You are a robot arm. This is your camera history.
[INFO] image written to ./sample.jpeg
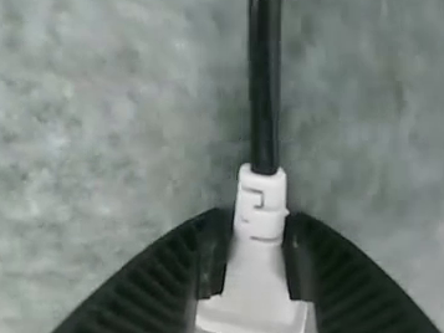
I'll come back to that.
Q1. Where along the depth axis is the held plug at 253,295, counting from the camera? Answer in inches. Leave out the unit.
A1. 4.9

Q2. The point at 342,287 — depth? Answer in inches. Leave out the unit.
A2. 4.0

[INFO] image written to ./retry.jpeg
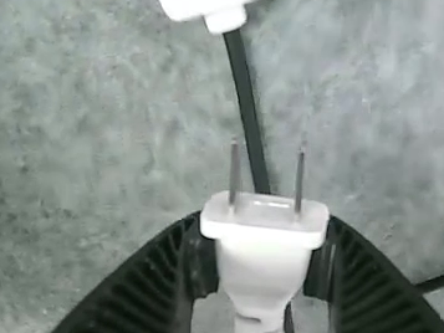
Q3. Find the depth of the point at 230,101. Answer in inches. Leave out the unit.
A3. 7.1

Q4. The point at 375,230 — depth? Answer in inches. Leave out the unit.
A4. 7.9

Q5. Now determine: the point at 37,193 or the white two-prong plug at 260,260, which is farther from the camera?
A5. point at 37,193

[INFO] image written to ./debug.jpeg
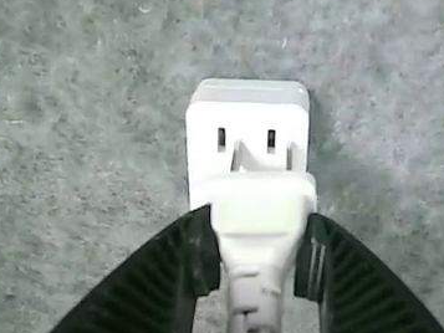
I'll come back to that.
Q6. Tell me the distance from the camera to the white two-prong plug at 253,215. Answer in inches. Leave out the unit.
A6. 4.9

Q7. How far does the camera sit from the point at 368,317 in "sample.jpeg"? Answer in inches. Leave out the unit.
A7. 3.7

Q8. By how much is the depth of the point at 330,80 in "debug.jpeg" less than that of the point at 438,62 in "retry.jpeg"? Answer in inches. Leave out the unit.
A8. 1.0

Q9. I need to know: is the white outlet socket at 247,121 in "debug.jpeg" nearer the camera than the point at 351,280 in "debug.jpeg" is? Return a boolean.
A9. False

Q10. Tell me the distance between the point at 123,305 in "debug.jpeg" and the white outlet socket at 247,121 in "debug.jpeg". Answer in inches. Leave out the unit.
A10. 2.1

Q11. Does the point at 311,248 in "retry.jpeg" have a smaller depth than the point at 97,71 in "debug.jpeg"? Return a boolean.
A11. True

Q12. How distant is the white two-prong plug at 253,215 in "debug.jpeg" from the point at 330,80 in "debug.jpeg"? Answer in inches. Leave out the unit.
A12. 1.8

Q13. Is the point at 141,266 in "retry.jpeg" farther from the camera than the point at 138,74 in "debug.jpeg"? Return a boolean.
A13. False

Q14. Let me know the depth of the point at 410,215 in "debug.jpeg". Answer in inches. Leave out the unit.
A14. 6.3

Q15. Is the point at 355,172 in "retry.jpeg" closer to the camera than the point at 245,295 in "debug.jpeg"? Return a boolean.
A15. False

